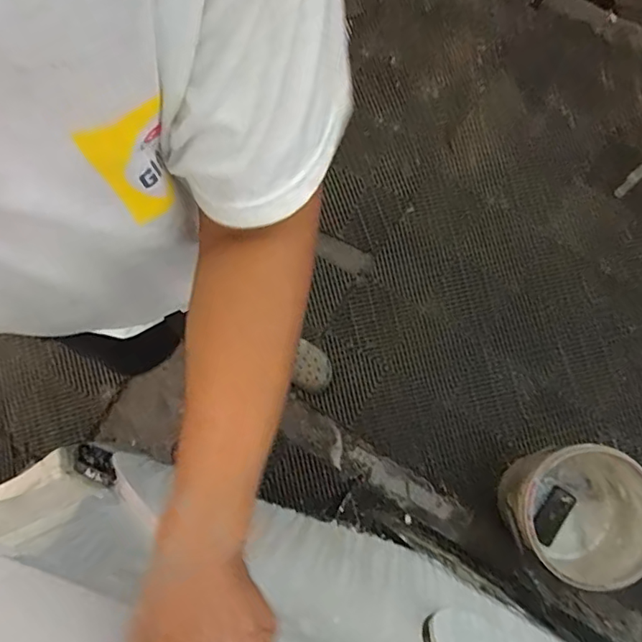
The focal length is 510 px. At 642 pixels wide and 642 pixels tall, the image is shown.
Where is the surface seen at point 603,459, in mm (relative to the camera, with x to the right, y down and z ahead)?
(700, 344, 1213)

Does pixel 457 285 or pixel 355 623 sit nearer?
pixel 355 623

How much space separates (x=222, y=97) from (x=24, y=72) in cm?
7.8

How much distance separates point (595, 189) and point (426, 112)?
1.848ft

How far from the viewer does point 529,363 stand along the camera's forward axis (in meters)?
1.449

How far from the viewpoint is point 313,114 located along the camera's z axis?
29.7 centimetres

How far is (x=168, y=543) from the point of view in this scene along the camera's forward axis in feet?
1.150

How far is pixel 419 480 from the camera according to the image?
135.8 centimetres

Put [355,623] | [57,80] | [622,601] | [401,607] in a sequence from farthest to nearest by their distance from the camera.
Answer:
1. [622,601]
2. [401,607]
3. [355,623]
4. [57,80]

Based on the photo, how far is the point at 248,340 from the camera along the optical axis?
1.147 feet

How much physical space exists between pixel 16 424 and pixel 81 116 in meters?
1.480

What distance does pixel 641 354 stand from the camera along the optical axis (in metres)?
1.423

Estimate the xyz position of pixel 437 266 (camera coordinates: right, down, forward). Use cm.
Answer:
(34.7, -16.1, 151.4)

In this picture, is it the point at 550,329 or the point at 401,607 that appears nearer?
the point at 401,607

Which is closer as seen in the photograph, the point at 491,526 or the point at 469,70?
the point at 491,526

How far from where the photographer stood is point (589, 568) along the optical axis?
1156 millimetres

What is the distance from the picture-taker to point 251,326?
348mm

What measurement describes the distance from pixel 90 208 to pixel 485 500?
1339mm

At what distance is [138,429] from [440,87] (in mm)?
1363

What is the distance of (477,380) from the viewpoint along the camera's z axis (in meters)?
1.451

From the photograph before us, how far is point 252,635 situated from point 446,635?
0.294m

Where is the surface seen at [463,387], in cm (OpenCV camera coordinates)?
(41.2, 19.2, 145.1)

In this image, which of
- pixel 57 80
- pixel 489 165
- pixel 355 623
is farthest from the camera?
pixel 489 165
